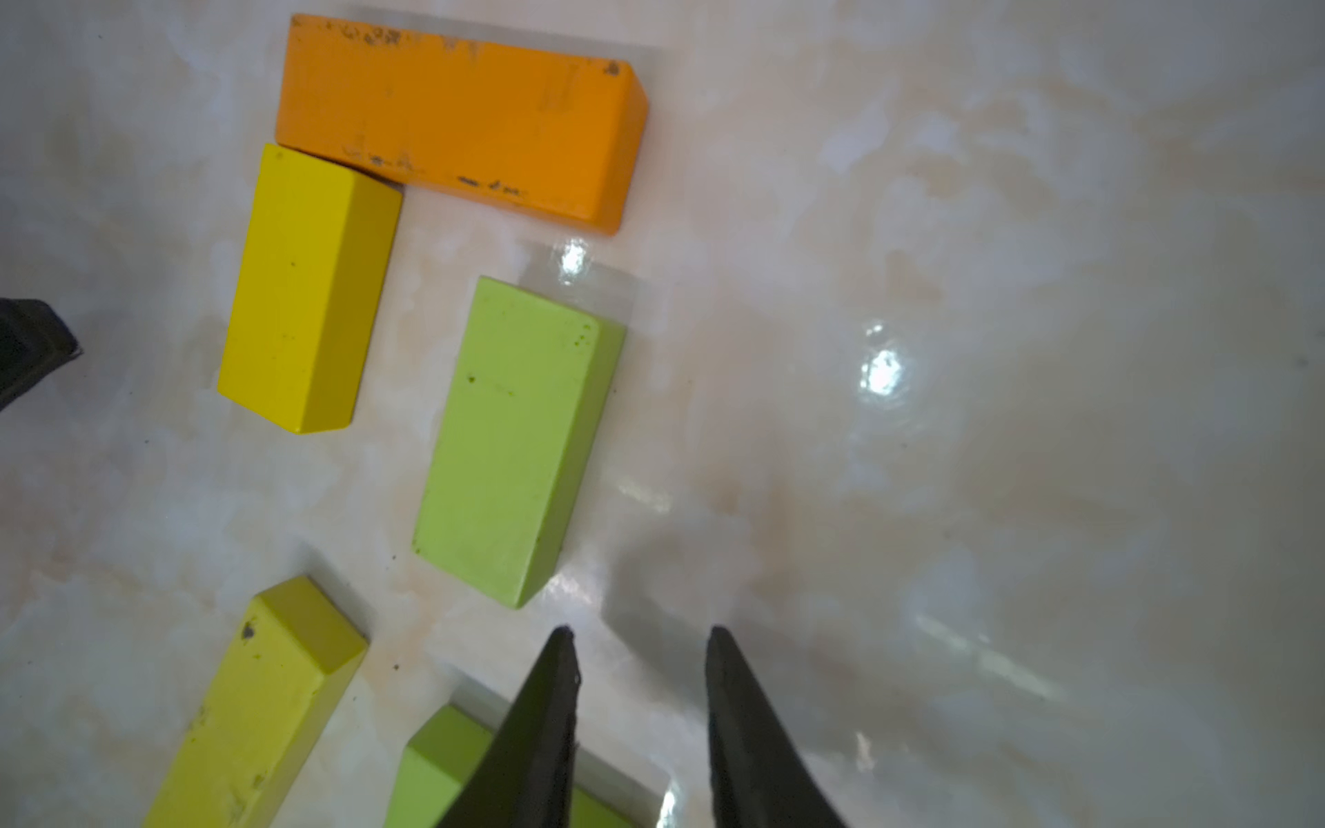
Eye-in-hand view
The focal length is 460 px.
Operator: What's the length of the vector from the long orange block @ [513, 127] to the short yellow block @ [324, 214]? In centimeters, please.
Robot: 5.0 cm
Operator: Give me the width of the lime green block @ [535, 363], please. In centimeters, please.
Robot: 3.2 cm
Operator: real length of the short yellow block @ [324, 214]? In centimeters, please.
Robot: 5.9 cm
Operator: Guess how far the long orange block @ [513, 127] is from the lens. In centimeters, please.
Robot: 9.3 cm
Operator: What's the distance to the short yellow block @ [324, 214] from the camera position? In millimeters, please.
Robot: 107 mm
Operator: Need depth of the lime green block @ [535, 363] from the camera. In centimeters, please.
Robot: 9.3 cm
